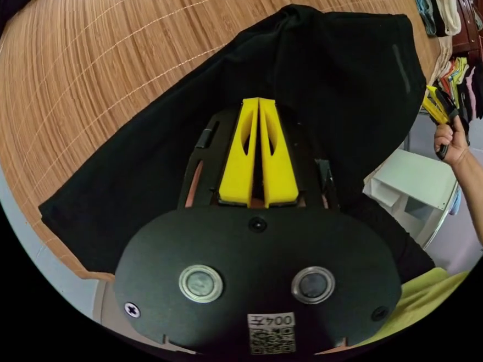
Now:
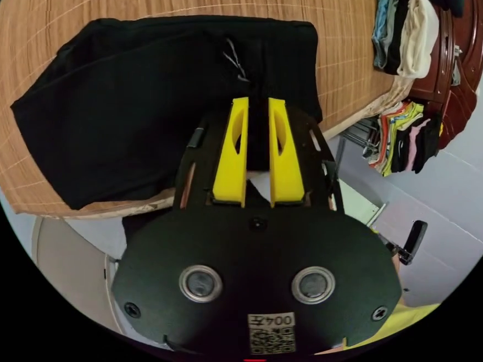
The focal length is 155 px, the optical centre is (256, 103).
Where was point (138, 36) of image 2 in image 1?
[339, 24]
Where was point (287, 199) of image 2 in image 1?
on the gripper
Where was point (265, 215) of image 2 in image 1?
on the gripper
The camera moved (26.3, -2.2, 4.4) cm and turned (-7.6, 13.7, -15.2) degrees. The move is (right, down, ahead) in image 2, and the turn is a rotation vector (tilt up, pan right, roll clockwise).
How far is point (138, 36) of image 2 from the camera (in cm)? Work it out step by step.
Match in image 1: (339, 24)
Lens distortion: too large to triangulate
Depth ≈ 15.9 cm
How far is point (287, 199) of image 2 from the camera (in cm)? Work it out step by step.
Match in image 1: it moves with the camera, so can't triangulate
Depth ≈ 6.0 cm
